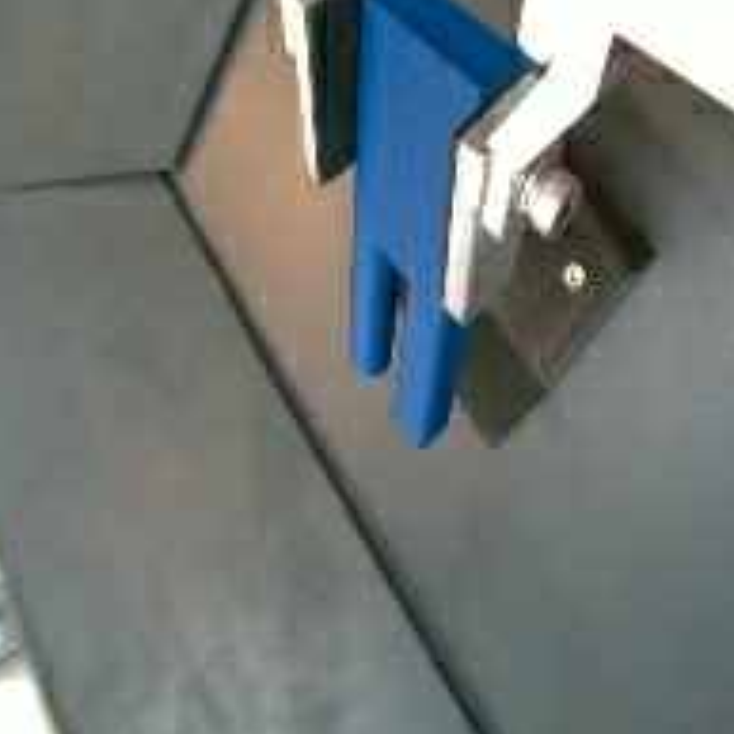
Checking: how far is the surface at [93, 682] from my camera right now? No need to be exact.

Roughly 0.38 m from the viewpoint.

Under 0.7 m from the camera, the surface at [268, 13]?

yes

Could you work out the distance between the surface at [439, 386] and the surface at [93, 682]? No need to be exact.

About 0.32 m apart.

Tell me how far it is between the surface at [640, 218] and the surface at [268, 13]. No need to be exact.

Around 0.27 m.

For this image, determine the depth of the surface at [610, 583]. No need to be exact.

Its depth is about 0.32 m.

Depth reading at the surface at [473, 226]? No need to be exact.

Around 0.11 m.

